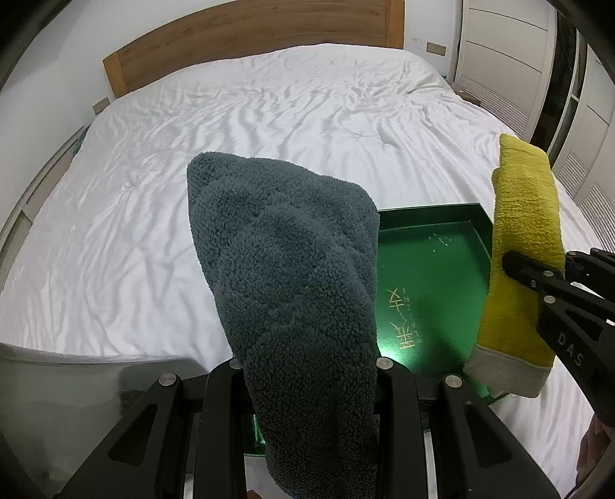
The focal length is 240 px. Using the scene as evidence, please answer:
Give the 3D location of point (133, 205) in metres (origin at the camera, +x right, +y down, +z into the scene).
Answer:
(-0.291, -0.093, 0.312)

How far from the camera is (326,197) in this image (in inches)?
3.23

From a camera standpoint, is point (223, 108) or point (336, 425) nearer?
point (336, 425)

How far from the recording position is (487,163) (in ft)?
0.986

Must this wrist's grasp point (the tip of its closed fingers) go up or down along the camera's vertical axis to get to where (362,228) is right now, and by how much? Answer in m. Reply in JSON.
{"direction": "up", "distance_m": 0.046}

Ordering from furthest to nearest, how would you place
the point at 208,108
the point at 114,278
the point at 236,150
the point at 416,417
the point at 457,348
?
the point at 208,108 → the point at 236,150 → the point at 114,278 → the point at 457,348 → the point at 416,417

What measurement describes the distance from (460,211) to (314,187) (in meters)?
0.230

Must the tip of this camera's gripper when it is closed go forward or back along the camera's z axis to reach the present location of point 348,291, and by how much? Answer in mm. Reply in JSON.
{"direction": "back", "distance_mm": 62}

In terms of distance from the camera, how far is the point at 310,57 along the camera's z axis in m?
0.598

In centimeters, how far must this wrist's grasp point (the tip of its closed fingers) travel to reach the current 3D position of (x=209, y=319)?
12.1

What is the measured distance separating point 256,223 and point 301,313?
1.23 inches

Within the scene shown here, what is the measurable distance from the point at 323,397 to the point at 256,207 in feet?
0.206

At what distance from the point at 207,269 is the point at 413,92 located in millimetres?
742

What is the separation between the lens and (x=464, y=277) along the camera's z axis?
0.206 m

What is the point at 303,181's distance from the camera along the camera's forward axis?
0.272 feet

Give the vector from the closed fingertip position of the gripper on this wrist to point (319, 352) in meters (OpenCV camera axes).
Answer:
(0.004, -0.009, -0.067)

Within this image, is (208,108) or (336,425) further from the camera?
(208,108)

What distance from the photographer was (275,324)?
0.217 feet

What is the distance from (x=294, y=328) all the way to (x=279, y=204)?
1.57 inches

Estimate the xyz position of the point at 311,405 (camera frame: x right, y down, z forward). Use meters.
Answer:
(0.001, 0.042, 0.060)

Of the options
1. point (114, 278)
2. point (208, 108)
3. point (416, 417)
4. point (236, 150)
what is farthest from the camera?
point (208, 108)

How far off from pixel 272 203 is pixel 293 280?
27mm

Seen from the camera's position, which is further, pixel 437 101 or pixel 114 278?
pixel 437 101

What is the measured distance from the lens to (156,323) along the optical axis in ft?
0.664

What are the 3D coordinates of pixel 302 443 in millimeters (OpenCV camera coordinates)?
(-2, 57, 58)

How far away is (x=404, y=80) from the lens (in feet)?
1.747

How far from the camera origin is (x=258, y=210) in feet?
0.247
